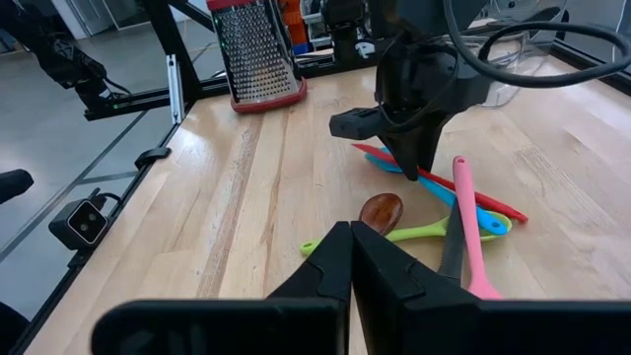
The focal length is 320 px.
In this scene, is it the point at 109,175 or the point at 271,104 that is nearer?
the point at 271,104

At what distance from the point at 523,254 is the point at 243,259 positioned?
270 mm

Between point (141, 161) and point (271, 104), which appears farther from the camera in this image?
point (271, 104)

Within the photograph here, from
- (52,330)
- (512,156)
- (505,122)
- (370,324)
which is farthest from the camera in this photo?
(505,122)

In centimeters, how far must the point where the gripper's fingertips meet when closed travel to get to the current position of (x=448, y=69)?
22.2

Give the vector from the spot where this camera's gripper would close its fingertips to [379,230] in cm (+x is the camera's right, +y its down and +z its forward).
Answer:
(4.9, 3.0, 19.9)

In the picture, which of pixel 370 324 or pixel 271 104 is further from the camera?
pixel 271 104

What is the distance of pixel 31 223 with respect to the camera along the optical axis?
6.988ft

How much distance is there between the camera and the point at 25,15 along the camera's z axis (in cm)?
61.5

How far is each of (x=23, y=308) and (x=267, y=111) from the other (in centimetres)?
179.9

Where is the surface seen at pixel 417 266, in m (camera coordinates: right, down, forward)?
(0.022, 0.019, 0.071)

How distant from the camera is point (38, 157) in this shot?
2973mm

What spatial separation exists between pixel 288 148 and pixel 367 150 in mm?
134

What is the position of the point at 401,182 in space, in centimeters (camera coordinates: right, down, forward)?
(10.3, 0.4, 38.7)

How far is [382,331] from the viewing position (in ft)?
0.230

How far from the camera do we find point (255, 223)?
15.03 inches

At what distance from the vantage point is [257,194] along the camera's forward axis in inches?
16.71

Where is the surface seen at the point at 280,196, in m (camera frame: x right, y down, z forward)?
(-0.047, 0.022, 0.413)

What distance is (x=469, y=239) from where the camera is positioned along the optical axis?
27.4cm

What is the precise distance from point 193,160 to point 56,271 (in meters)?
1.770

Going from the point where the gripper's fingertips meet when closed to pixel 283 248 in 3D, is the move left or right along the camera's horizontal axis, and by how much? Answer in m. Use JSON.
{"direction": "left", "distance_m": 0.047}

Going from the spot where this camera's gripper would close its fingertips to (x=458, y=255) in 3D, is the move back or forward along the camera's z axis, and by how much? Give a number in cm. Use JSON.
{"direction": "forward", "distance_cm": 16.3}

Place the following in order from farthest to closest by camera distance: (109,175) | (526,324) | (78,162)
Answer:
(78,162), (109,175), (526,324)

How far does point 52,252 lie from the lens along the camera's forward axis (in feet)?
6.054

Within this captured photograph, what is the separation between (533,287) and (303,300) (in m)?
0.293

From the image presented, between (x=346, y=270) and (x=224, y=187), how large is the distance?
408 mm

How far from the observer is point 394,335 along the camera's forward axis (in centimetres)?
6.2
